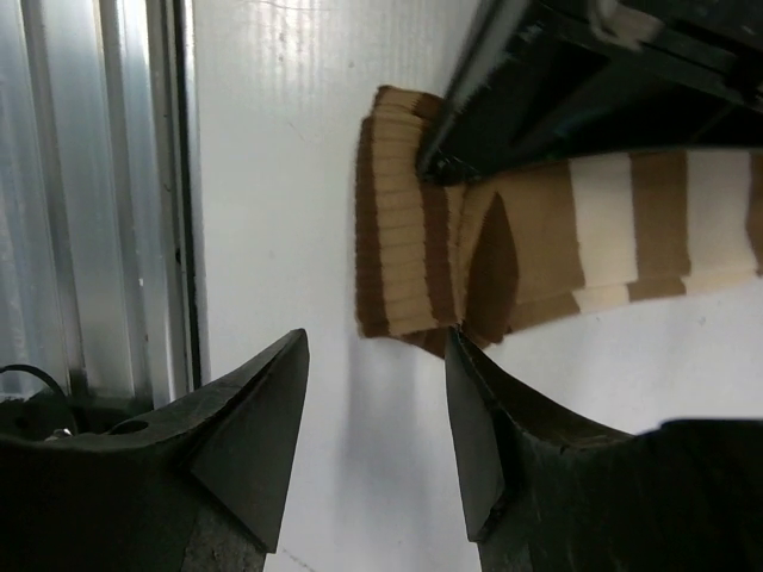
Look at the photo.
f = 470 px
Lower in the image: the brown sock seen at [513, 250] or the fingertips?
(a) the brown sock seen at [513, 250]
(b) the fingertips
(b) the fingertips
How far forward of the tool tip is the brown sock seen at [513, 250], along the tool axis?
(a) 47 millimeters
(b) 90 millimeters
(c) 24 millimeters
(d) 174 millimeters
(a) 47 millimeters
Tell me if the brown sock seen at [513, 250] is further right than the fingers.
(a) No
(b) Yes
(b) Yes
